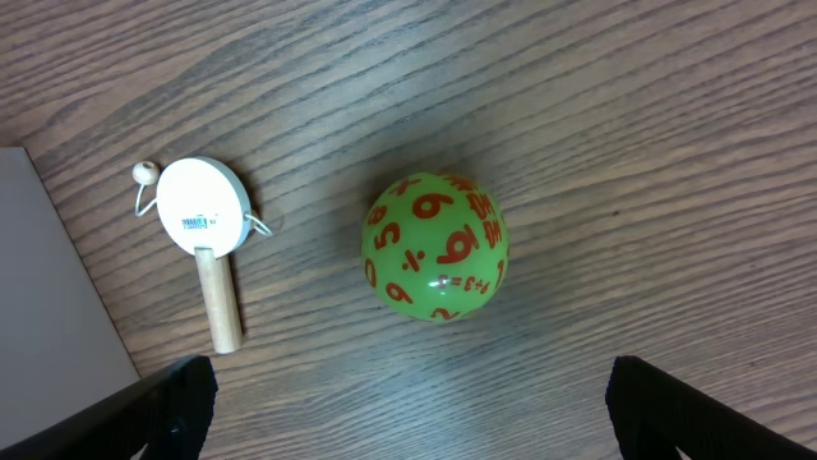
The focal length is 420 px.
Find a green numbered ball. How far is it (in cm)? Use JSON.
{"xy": [435, 231], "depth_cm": 15.4}
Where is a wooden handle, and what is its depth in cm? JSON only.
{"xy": [213, 267], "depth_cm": 20.8}
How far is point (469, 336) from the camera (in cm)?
23.4
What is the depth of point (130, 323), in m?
0.230
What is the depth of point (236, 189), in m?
0.195
